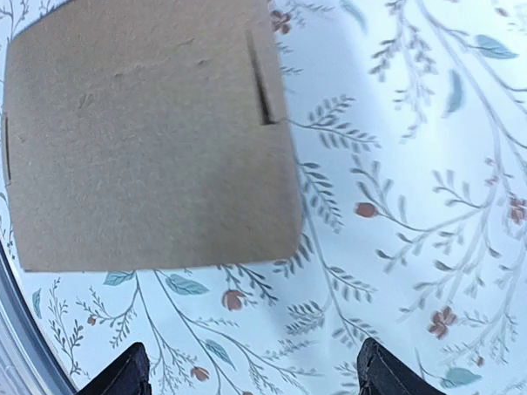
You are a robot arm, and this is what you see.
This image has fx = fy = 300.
Question: Work out how the tool tip must move in its own frame to touch the cardboard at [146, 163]. Reply in plain English.
Answer: The move is 3.0 cm to the left, 6.4 cm up and 1.5 cm forward.

